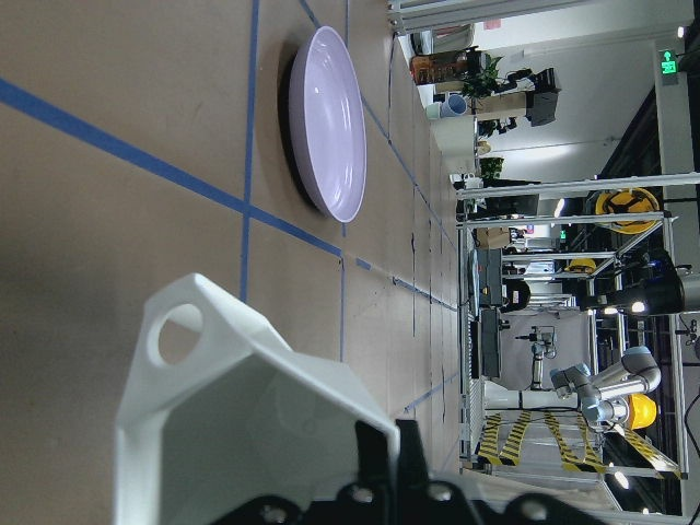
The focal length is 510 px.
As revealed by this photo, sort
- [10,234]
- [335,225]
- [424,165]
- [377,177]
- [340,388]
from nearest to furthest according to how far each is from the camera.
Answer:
[340,388], [10,234], [335,225], [377,177], [424,165]

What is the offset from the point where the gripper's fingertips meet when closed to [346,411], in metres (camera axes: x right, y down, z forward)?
(-0.015, -0.010, 0.002)

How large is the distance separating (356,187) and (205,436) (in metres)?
0.46

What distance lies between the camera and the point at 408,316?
1.02 meters

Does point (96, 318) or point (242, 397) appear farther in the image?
point (96, 318)

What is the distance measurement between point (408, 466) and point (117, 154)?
22.1 centimetres

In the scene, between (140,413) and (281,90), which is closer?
(140,413)

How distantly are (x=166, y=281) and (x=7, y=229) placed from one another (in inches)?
4.07

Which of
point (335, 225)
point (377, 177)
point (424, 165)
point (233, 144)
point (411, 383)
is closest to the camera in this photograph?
point (233, 144)

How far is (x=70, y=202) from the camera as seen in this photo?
23.5cm

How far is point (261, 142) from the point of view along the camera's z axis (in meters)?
0.42

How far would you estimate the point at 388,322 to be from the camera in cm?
84.8

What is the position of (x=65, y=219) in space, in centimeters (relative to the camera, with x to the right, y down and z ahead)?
(-13.2, -1.9, 23.1)

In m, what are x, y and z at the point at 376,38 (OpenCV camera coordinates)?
(0.035, -0.359, 0.814)

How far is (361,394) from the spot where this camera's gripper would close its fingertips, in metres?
0.02

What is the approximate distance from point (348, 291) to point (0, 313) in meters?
0.46

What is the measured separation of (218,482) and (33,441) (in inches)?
3.48

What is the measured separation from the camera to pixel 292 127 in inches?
17.93

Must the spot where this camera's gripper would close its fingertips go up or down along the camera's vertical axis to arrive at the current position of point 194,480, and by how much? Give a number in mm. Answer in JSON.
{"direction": "down", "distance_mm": 21}

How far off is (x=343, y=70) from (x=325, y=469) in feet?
1.63

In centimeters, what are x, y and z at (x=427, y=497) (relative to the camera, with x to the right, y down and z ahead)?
(1.6, 5.2, 11.2)

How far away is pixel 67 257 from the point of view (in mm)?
232

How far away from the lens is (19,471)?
0.21 m

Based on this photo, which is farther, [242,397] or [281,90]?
[281,90]

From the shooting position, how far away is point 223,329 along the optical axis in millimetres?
184

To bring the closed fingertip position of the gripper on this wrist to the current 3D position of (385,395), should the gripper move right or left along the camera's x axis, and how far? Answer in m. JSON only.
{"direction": "right", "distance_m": 0.038}

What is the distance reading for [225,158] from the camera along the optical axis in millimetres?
366
